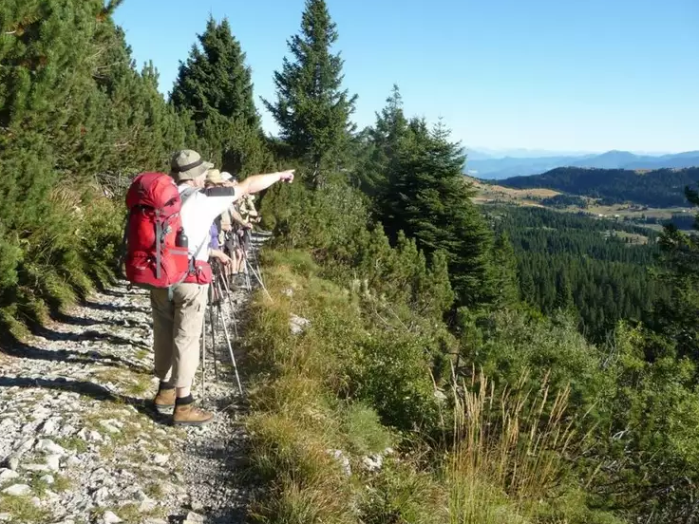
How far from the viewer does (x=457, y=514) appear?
319 cm

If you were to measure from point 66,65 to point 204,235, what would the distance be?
450 cm

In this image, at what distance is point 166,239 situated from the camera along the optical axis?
3.86m

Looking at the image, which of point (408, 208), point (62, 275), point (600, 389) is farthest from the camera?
point (408, 208)

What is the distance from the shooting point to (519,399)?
431 centimetres

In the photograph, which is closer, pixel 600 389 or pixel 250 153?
pixel 600 389

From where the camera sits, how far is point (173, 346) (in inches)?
171

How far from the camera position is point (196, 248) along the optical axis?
13.4 feet

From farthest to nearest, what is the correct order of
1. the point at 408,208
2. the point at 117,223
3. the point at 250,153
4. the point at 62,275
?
the point at 408,208 > the point at 250,153 > the point at 117,223 > the point at 62,275

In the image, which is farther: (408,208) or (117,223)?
(408,208)

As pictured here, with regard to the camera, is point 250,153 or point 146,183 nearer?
point 146,183

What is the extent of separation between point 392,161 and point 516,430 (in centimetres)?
3324

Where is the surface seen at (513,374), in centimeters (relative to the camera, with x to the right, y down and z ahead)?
(165, 113, 535)

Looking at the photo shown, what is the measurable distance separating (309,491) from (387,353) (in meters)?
3.21

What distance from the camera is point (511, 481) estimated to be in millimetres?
3952

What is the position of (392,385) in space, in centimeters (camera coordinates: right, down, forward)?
(46, 133, 568)

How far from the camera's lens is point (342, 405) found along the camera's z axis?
16.7 feet

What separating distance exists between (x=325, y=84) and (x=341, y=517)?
3687 cm

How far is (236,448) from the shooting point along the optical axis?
417cm

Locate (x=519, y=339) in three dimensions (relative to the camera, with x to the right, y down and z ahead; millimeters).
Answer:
(2764, 1262, 8649)

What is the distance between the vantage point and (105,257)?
9.68 meters

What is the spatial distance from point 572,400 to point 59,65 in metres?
7.10

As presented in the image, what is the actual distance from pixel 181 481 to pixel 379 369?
2.68 metres
